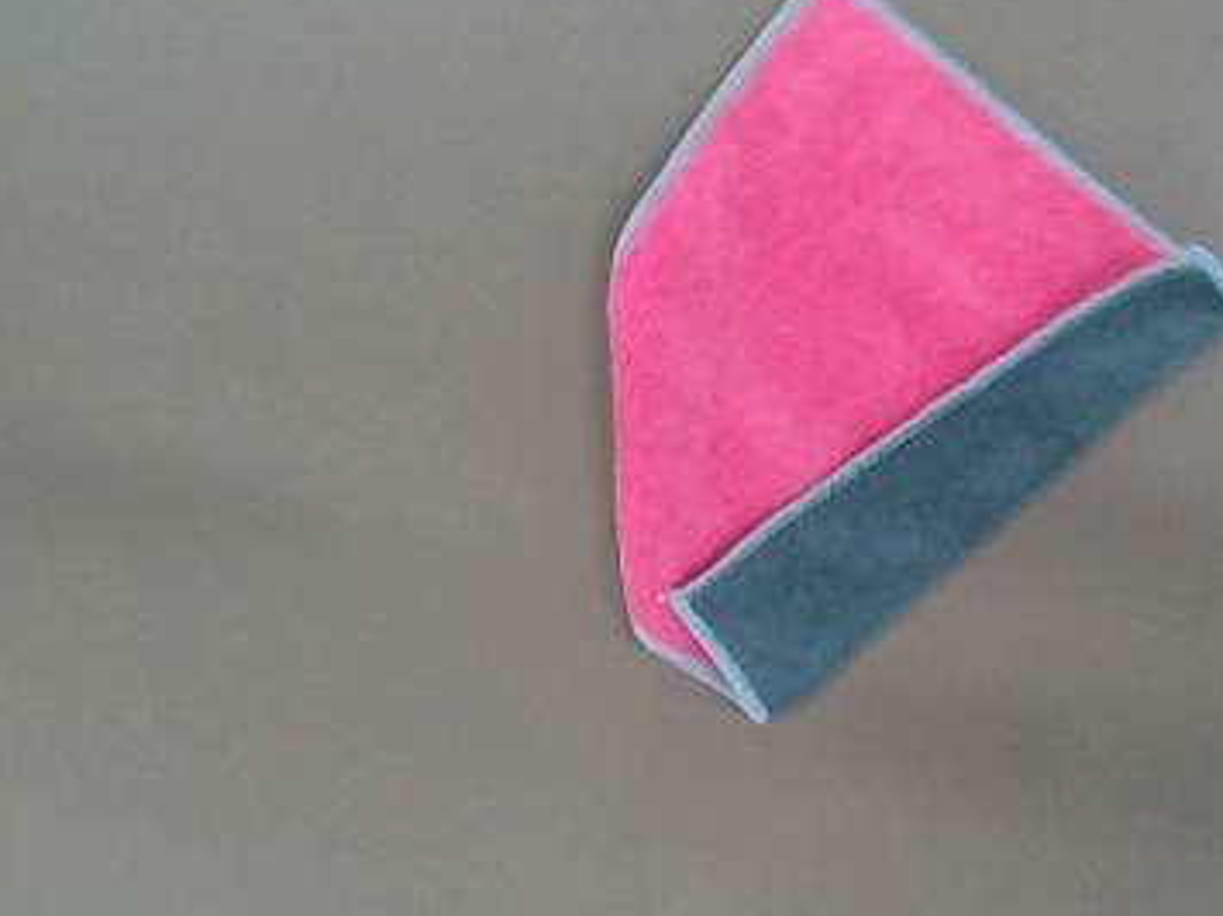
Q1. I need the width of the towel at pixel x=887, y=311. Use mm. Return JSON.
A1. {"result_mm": 240}

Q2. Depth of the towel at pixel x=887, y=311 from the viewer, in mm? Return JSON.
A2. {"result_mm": 494}

